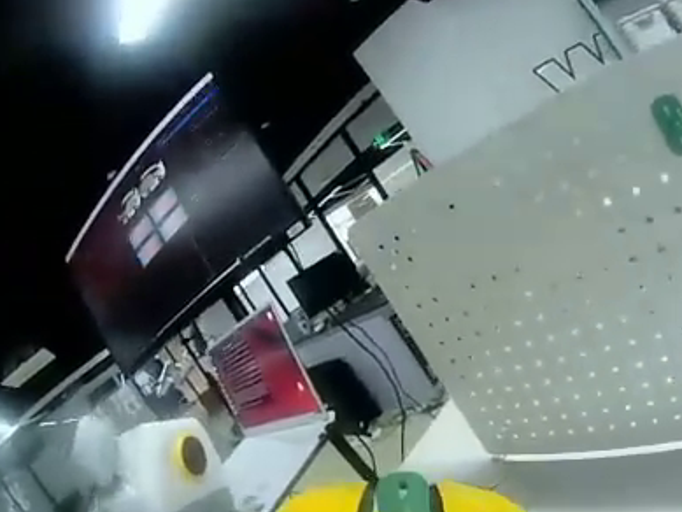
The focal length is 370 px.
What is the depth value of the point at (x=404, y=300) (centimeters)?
41.7
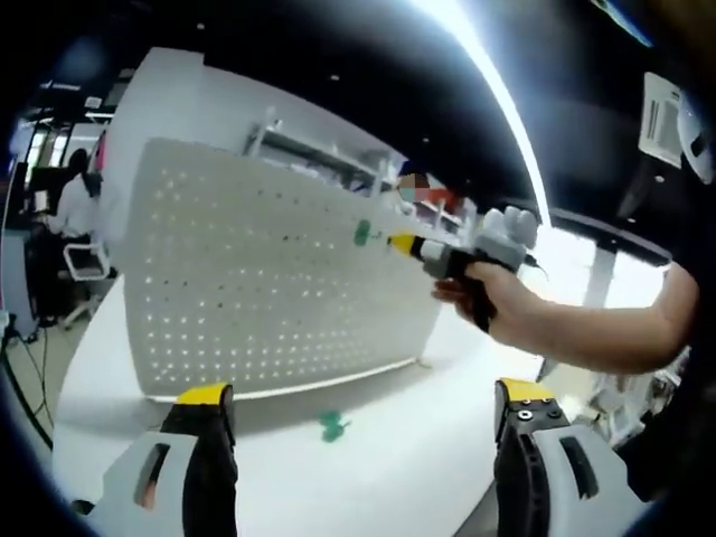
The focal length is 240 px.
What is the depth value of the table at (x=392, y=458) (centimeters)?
30.0
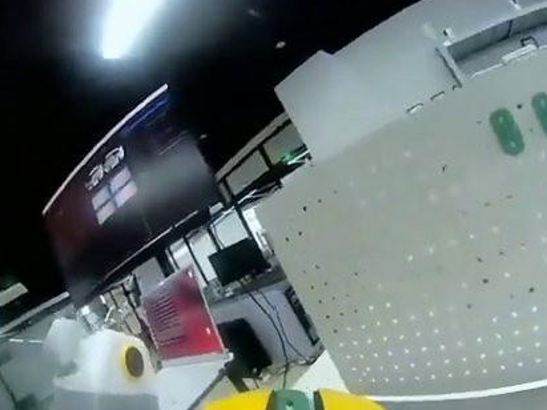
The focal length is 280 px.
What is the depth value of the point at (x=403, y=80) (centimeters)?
234.8
